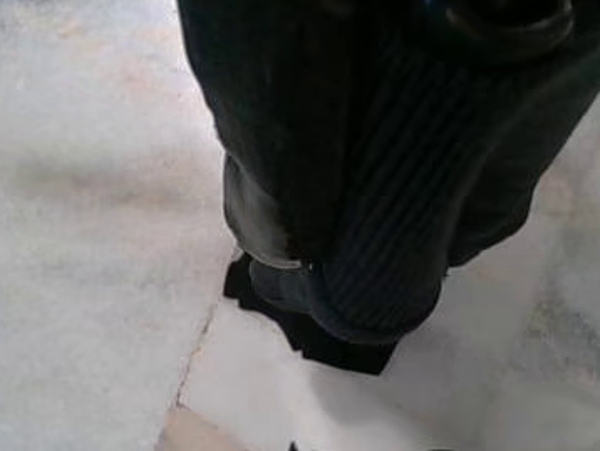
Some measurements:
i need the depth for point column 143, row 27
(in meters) 0.603 m
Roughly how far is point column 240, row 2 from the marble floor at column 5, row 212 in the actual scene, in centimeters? 58.2 cm
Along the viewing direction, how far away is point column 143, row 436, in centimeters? 59.7 cm
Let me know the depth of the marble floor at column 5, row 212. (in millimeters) 615 mm
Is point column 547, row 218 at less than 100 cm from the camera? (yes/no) yes
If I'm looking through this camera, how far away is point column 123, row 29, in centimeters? 60.5 cm
